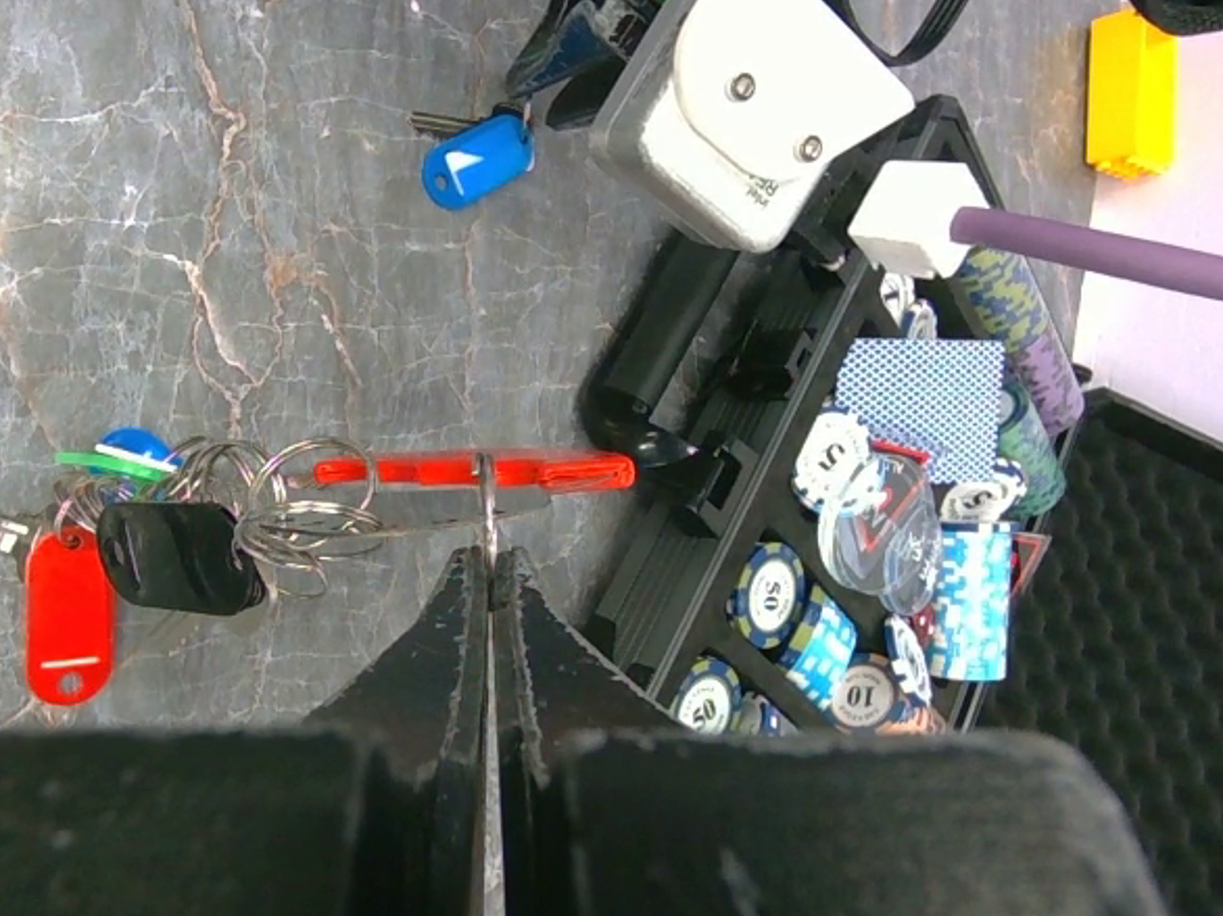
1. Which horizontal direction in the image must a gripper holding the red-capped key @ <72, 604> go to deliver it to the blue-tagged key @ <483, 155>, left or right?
Right.
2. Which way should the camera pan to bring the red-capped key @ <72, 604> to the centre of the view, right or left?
Left.
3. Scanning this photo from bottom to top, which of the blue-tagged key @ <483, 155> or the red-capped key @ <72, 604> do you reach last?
The blue-tagged key.
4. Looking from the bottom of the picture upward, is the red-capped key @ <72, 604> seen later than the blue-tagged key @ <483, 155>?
No.
